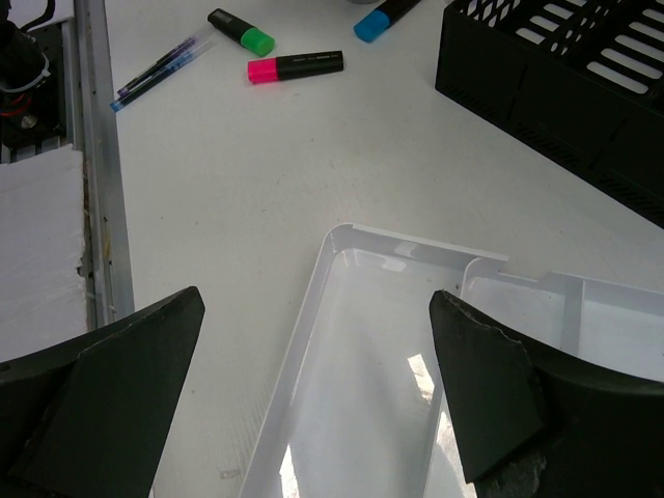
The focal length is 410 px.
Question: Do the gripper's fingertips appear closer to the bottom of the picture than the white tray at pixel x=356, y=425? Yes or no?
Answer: No.

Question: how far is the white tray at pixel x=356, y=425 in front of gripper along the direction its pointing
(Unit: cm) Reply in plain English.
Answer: In the pointing direction, the distance still to close between the jaws and the white tray is 0.7 cm.

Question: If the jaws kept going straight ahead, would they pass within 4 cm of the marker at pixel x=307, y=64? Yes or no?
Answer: No.

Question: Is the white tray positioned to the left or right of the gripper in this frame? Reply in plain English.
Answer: To reach the white tray, the hand has to go right.

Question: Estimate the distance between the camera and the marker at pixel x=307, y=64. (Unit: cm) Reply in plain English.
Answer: The distance between the lens and the marker at pixel x=307, y=64 is 43.4 cm.

